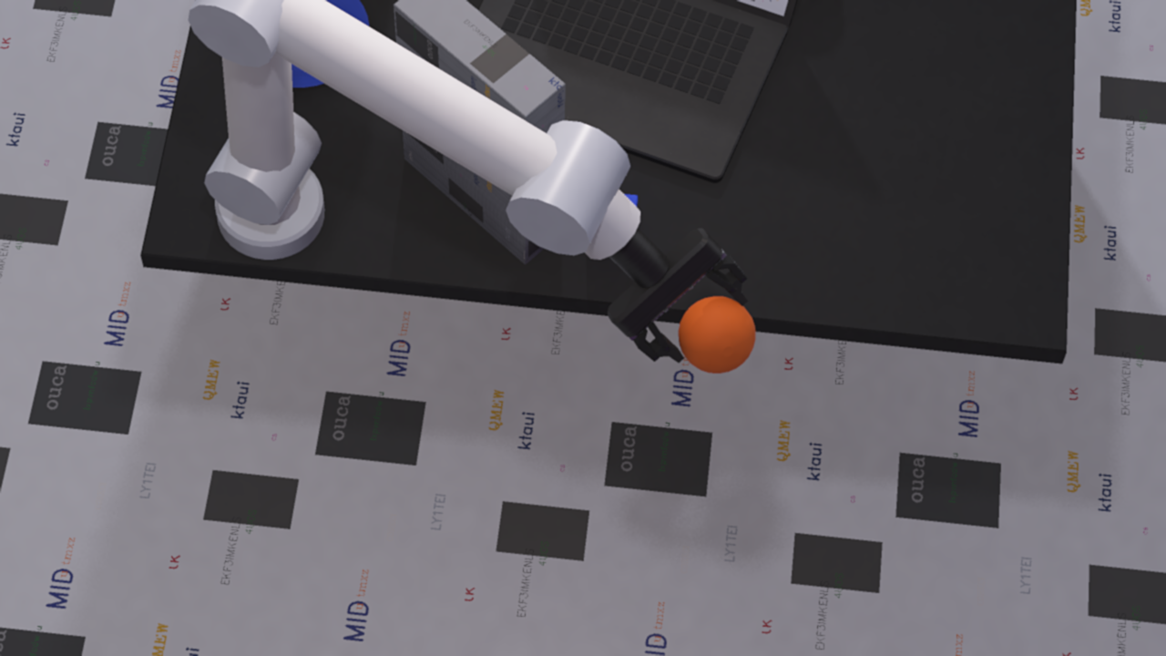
- depth from camera for the laptop located at [656, 68]
Use m.
- I'd say 3.08m.
- What depth would a depth sensor at the camera report for pixel [542, 57]? Use m.
- Roughly 3.08m.
- What distance is pixel [573, 110] from the camera at? Use m.
- Looks like 3.05m.
